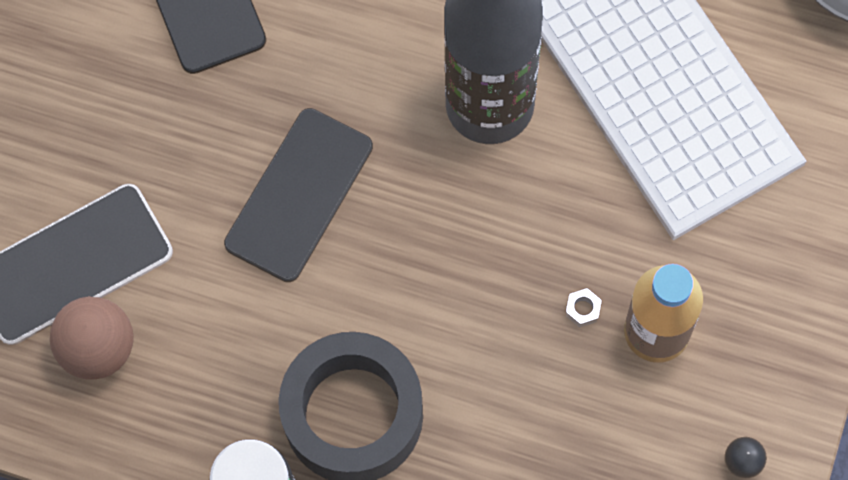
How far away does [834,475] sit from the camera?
7.615ft

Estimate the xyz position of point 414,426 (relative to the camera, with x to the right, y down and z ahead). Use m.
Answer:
(-0.007, 0.146, 1.633)

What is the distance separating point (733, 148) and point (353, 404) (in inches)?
15.03

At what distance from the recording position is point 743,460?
5.372 ft

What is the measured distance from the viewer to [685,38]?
1769 mm

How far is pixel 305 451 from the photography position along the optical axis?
1629 millimetres

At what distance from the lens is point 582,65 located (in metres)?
1.760

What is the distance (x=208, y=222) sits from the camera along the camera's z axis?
5.707ft

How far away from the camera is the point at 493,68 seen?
63.03 inches

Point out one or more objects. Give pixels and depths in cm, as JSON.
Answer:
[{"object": "ball", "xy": [91, 338], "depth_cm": 164.2}, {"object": "phone", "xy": [298, 195], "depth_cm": 173.7}]

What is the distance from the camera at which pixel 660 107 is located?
1747 millimetres

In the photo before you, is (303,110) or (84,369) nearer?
(84,369)

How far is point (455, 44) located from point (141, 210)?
32.1 centimetres

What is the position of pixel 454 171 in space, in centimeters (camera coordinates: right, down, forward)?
(2.6, -5.8, 175.0)

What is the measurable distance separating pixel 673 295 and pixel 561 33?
0.987 ft

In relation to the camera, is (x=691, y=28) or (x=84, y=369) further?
(x=691, y=28)

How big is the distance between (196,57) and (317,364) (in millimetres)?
305
